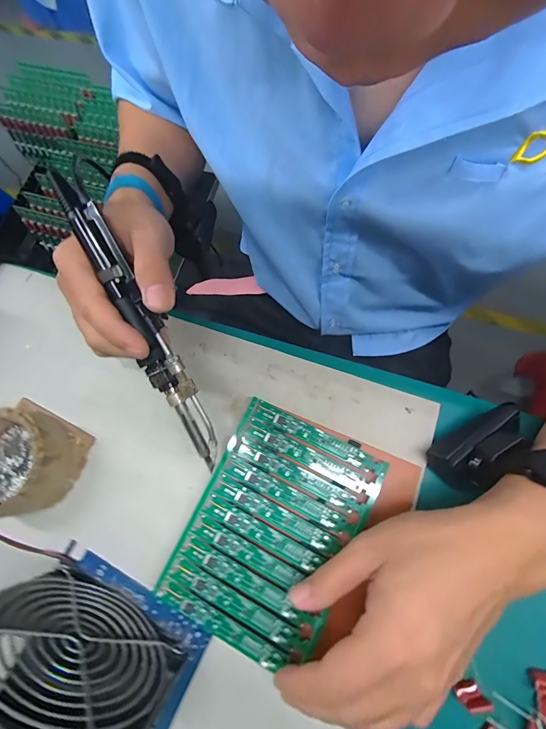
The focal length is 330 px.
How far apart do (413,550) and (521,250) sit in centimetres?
23.5

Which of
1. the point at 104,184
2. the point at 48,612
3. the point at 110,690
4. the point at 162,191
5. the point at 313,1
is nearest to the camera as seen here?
the point at 313,1

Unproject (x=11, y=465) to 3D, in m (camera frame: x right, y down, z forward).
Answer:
(-0.230, 0.089, 0.294)

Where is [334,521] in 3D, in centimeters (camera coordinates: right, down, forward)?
(4.7, 12.1, 25.7)

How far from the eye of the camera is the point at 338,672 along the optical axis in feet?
0.577

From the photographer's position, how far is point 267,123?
25.4 cm

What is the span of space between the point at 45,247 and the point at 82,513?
1.827 ft

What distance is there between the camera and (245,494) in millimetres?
265

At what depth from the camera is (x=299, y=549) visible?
251mm

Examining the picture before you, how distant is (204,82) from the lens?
9.85 inches

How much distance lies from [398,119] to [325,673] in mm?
309

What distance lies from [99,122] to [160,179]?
18.30 inches

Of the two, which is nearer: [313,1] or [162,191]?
[313,1]

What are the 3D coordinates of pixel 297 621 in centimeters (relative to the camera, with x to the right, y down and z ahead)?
(1.8, 18.3, 23.9)

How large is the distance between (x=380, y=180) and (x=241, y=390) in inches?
8.05

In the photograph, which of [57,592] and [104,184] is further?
[104,184]

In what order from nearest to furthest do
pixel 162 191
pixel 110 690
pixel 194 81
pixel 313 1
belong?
1. pixel 313 1
2. pixel 110 690
3. pixel 194 81
4. pixel 162 191

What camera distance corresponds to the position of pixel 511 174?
0.210 metres

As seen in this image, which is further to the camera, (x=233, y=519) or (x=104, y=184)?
(x=104, y=184)

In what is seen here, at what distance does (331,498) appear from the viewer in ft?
0.852

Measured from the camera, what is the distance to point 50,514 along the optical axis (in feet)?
0.930

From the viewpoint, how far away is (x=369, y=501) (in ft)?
0.846

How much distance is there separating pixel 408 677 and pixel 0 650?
8.32 inches
